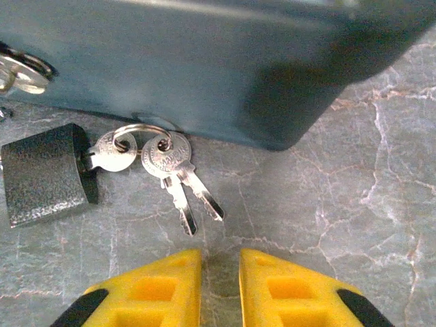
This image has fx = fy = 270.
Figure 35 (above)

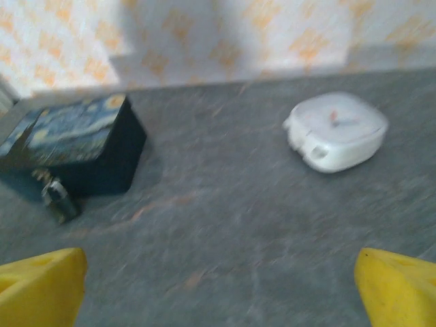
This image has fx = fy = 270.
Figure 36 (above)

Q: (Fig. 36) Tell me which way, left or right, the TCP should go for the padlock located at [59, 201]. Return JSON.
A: {"estimate": "left"}
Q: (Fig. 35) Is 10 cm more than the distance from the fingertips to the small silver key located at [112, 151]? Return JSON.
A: {"estimate": true}
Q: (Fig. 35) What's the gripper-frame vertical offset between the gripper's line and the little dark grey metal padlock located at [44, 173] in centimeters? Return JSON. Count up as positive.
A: {"up_cm": 2.7}
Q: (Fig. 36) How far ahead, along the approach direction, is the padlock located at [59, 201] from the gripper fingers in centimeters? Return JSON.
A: {"estimate_cm": 20.9}
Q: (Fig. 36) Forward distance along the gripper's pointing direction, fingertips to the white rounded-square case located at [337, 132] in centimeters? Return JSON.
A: {"estimate_cm": 20.4}
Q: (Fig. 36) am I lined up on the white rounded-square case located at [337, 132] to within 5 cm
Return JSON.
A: {"estimate": false}
